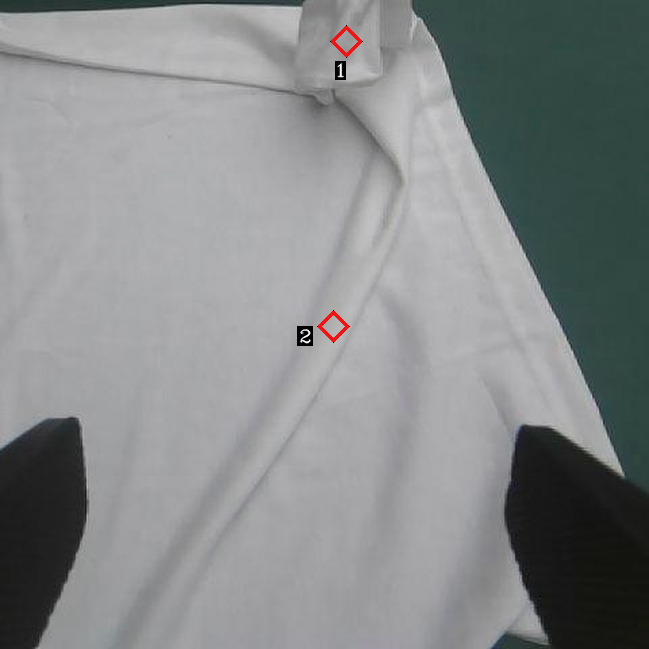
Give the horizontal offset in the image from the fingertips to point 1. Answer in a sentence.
Compared with the fingertips, point 1 sits off to the side by 2.9 cm to the right.

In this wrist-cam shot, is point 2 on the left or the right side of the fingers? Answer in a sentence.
For alignment with point 2, the direction of travel is right.

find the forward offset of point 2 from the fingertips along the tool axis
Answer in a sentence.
Moving straight along its axis, the tool tip reaches the level of point 2 after 26.1 cm.

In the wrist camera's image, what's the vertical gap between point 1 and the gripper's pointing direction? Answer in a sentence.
The TCP, moving up or down in the tool frame to center on point 1, needs to go 7.2 cm up.

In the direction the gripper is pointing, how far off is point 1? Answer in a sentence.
The gripper's remaining advance to be level with point 1 is 30.2 cm.

